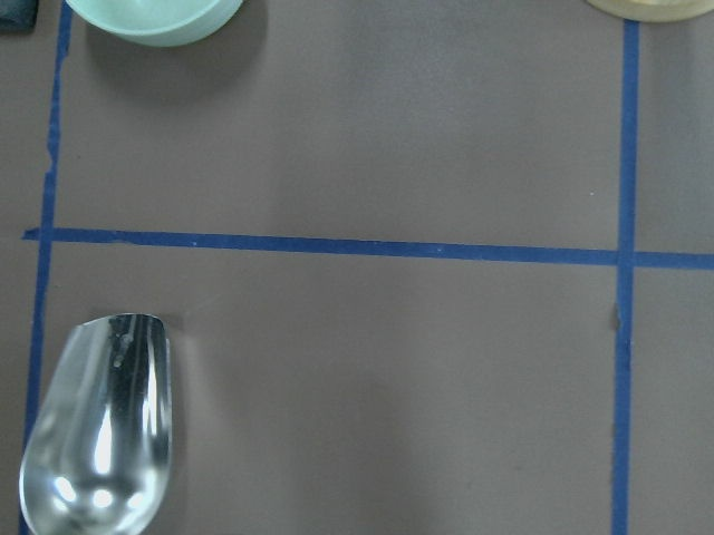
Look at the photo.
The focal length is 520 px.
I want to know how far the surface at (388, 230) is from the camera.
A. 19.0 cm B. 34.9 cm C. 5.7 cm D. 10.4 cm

B. 34.9 cm

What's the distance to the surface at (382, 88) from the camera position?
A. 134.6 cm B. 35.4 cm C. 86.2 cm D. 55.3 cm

B. 35.4 cm

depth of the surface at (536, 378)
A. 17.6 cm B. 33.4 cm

B. 33.4 cm

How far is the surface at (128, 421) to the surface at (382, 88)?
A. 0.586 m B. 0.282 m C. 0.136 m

B. 0.282 m

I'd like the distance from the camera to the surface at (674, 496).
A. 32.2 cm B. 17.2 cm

A. 32.2 cm

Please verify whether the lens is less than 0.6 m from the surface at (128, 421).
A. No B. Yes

B. Yes

